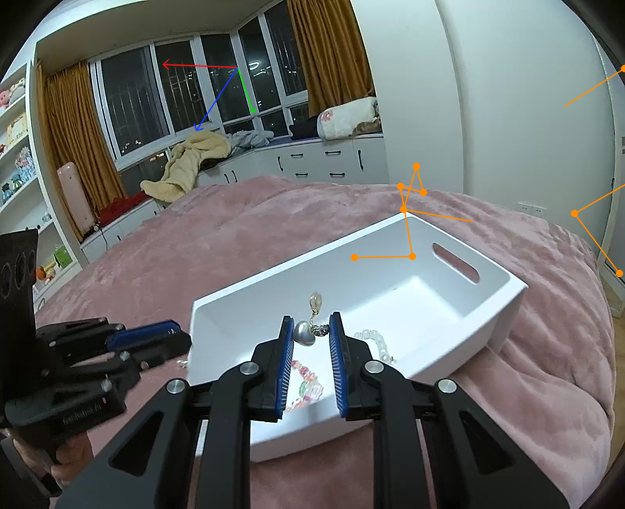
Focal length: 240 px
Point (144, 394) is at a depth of 0.253 m.
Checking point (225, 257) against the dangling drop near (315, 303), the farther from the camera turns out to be point (225, 257).
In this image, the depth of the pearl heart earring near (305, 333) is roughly 0.121 m.
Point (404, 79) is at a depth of 0.750 m.
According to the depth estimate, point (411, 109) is 0.821 m from the camera.
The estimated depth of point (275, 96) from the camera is 2.266 m.
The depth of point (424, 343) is 0.238 m.
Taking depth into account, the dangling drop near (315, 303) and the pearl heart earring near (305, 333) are 0.028 m apart.
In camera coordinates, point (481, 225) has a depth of 0.355 m.
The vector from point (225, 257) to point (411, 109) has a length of 0.945 m.
